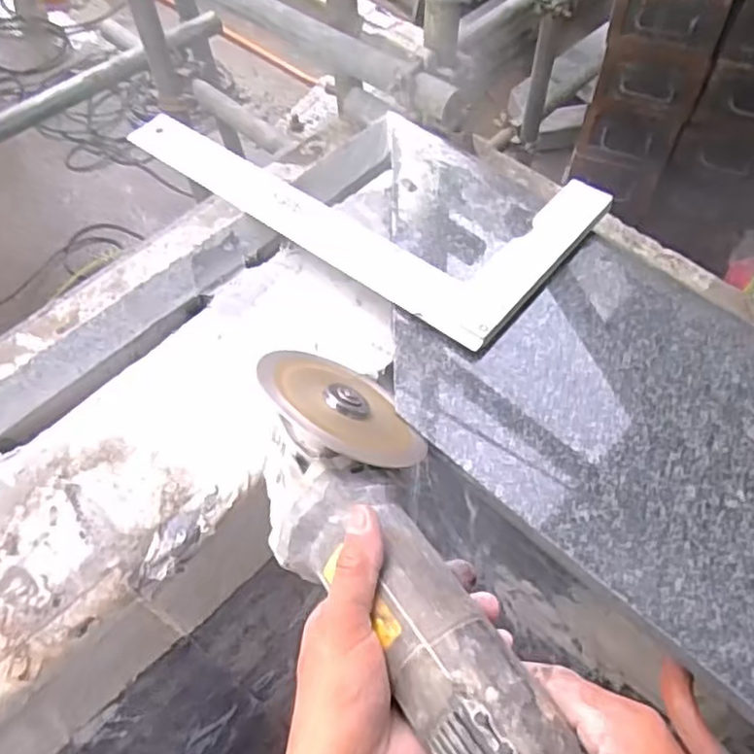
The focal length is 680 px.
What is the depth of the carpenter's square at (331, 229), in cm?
53.4
